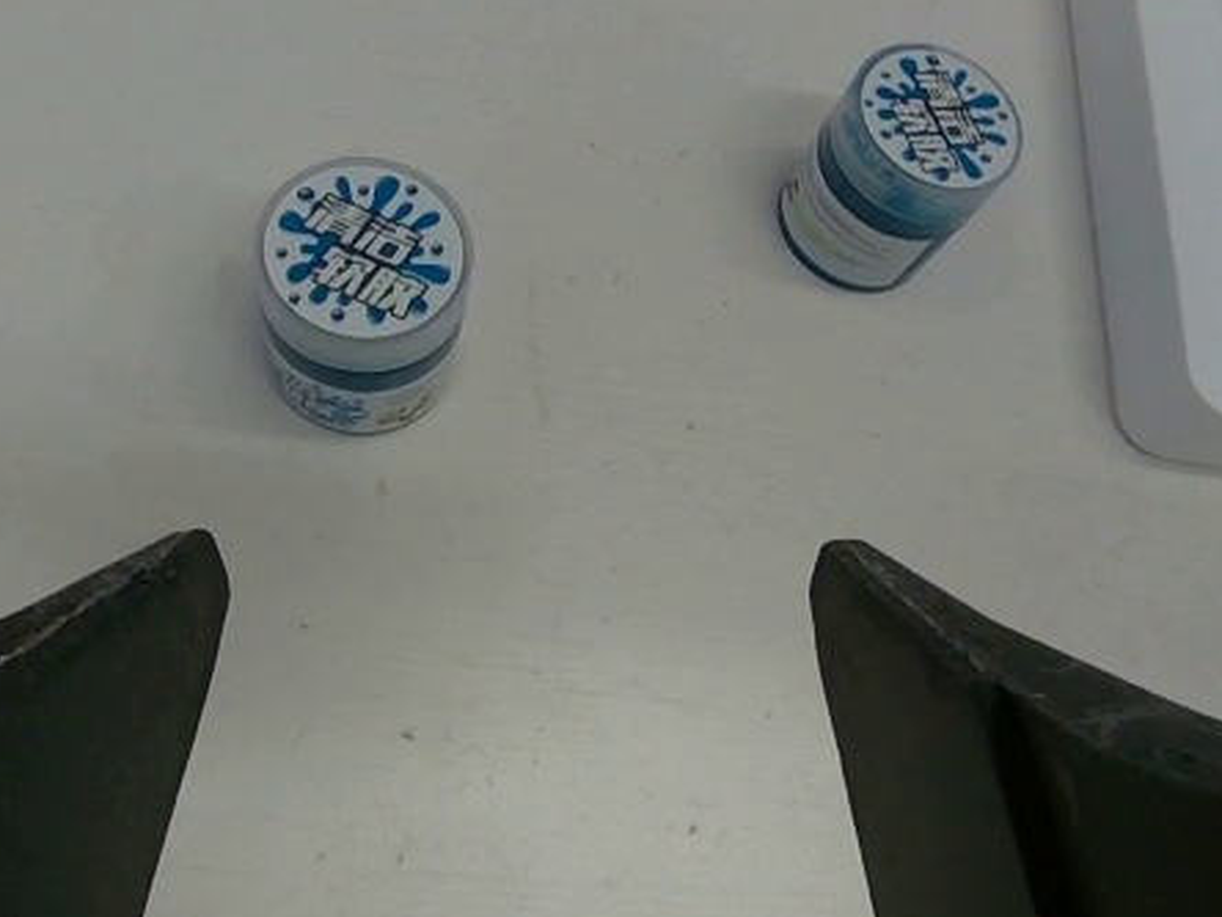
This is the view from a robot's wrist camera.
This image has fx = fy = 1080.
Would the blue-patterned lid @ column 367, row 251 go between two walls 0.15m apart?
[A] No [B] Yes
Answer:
B
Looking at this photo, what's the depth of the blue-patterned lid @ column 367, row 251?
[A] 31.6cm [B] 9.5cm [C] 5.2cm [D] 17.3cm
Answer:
A
